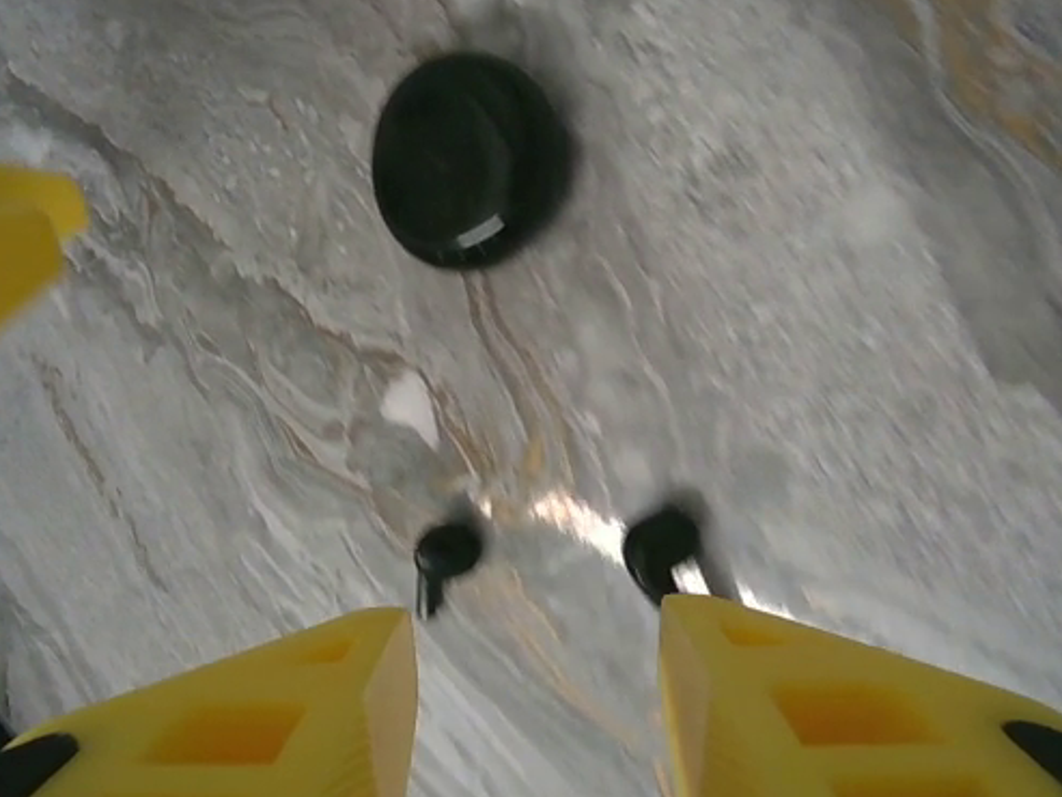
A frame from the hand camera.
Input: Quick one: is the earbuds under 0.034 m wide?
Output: yep
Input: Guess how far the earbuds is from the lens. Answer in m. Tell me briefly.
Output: Roughly 0.213 m from the viewpoint.
